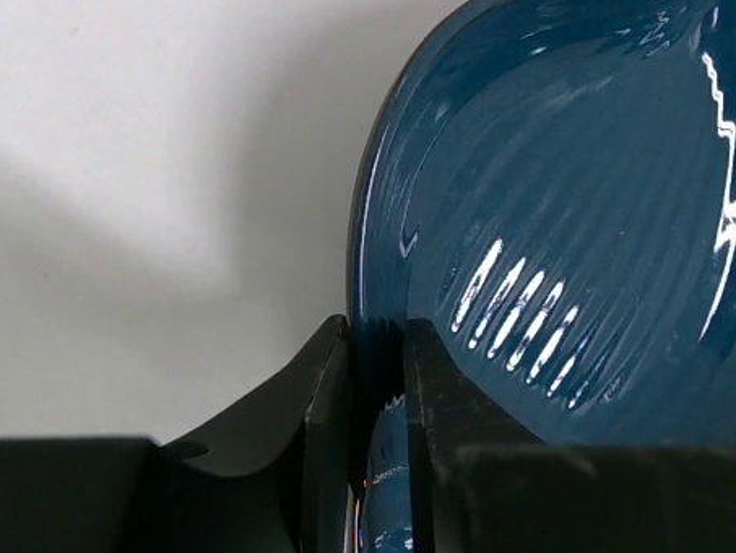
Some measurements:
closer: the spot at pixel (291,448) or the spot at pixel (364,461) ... spot at pixel (291,448)
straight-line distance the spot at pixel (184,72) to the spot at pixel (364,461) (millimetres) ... 96
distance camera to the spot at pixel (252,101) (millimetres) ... 153
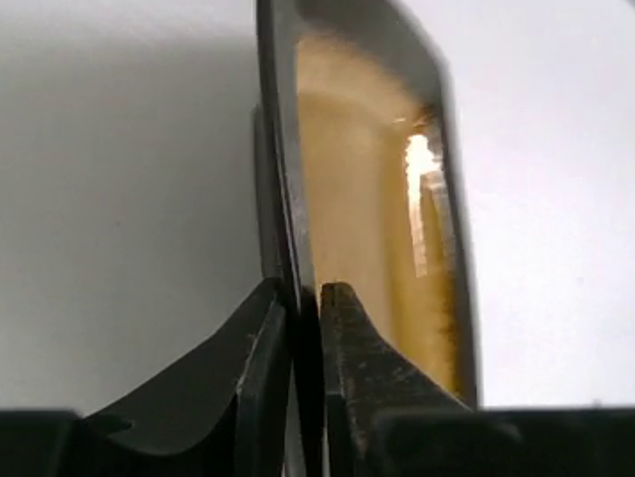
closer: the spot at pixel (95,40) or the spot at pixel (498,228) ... spot at pixel (95,40)
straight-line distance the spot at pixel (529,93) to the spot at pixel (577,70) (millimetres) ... 49
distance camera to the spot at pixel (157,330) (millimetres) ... 226
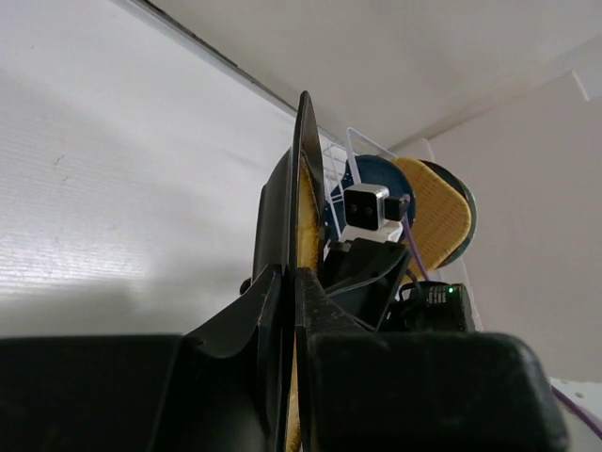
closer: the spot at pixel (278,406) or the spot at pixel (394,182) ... spot at pixel (278,406)
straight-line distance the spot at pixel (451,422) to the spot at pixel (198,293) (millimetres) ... 387
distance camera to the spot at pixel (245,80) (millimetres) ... 603
